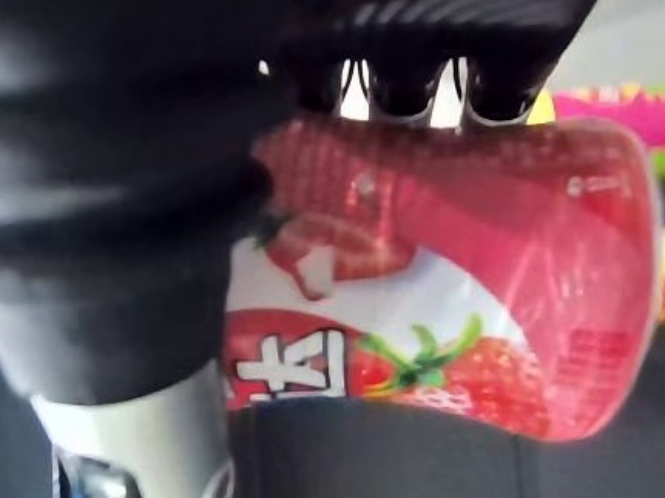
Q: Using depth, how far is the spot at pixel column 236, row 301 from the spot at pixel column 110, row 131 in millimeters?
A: 47
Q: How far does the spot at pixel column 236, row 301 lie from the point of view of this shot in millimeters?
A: 87
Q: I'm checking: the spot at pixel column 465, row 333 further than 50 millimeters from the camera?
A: yep
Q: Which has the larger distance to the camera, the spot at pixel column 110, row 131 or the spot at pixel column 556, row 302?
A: spot at pixel column 556, row 302
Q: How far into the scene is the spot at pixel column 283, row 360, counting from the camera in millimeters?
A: 91
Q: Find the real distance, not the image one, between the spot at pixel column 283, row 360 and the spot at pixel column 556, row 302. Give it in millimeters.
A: 52
